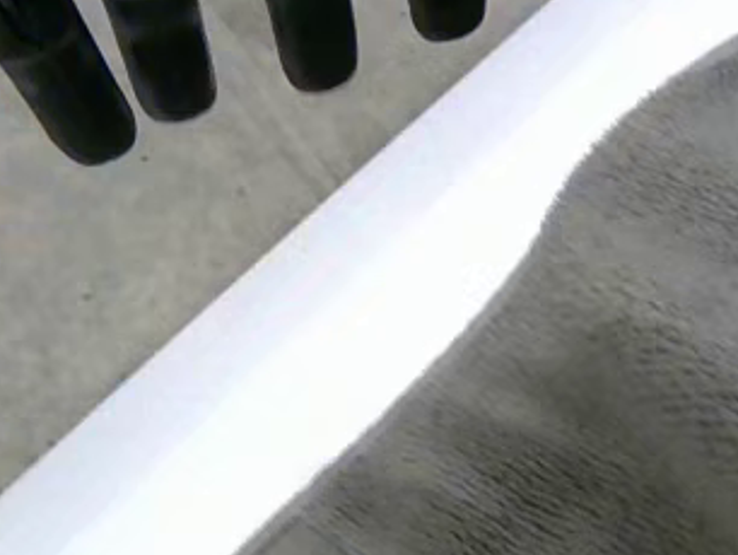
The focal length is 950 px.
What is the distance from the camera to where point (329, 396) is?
0.36m

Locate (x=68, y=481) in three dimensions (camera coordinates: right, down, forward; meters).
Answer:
(-0.147, 0.101, 0.473)

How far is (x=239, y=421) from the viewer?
39.6 centimetres

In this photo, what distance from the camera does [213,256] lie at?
58.7 cm

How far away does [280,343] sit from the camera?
448 mm

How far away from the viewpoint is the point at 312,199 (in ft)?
2.00

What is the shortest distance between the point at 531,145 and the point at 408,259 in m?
0.09

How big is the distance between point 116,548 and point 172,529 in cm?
3.0

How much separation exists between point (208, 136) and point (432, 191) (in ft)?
0.53

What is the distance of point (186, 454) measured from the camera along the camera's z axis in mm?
401

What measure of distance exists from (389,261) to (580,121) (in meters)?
0.11

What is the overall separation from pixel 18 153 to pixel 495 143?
258 millimetres

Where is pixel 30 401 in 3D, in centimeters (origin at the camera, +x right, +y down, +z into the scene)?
(-19.0, 7.1, 55.0)

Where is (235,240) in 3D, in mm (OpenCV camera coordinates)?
(-80, -21, 592)

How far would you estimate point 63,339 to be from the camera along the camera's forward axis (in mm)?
555

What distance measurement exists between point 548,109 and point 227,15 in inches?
8.20

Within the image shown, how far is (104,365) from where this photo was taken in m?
0.56

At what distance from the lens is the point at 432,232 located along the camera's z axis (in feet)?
1.46
